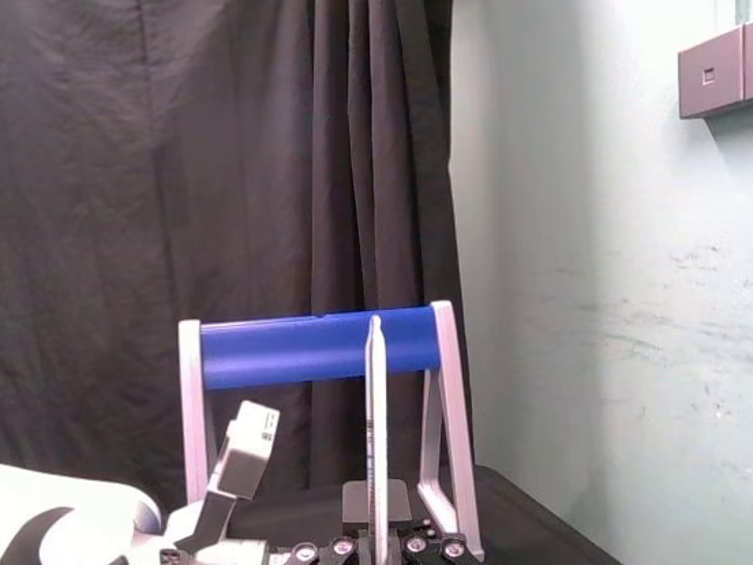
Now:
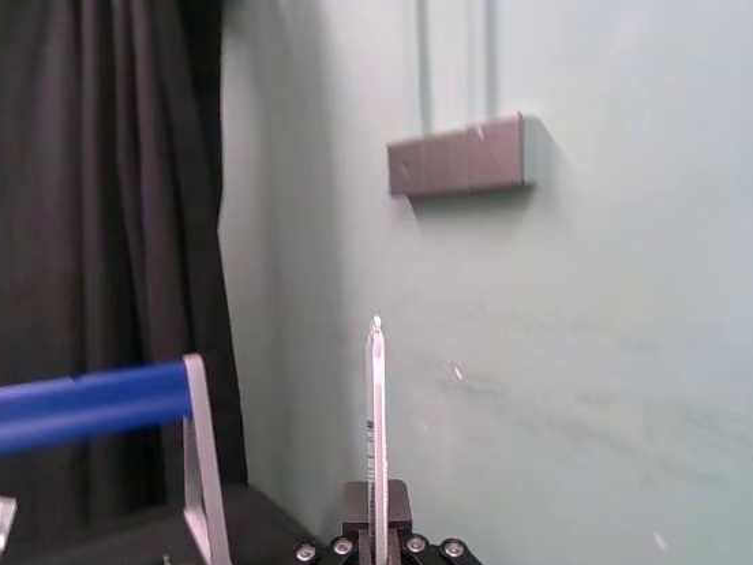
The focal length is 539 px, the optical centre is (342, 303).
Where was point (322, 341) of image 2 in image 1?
[565, 315]
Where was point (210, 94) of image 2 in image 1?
[442, 41]
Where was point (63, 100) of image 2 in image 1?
[295, 68]
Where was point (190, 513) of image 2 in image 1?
[426, 487]
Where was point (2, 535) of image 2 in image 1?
[268, 443]
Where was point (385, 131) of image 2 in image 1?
[670, 40]
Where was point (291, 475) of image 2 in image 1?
[516, 470]
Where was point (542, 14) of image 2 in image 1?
out of view
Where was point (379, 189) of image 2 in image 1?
[658, 117]
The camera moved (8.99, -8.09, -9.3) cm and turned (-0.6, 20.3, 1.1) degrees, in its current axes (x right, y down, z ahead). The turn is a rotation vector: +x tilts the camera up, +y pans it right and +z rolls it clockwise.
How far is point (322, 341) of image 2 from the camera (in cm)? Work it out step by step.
In image 1: (565, 315)
Lens distortion: small
Corrected for the turn = (565, 315) rotated by (0.6, -20.3, -1.1) degrees = (363, 306)
Parallax in x = 363 - 322 = 41 px
Pixels from centre = 363 - 342 = 21 px
Depth = (focal length * move right - pixels from centre * move ahead) / parallax = (539 * 8.99 - 21 * (-9.3)) / 41 = (4845.61 - (-195.3)) / 41 = 5040.91 / 41 = 122.9 cm
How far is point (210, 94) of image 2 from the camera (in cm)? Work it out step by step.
In image 1: (442, 41)
Lens distortion: small
Corrected for the turn = (442, 41) rotated by (0.6, -20.3, -1.1) degrees = (244, 34)
Parallax in y = 34 - 94 = -60 px
Pixels from centre = 34 - 303 = -269 px
Depth = (focal length * move down - pixels from centre * move ahead) / parallax = (539 * (-8.09) - (-269) * (-9.3)) / (-60) = (-4360.51 - 2501.7) / (-60) = -6862.21 / (-60) = 114.4 cm
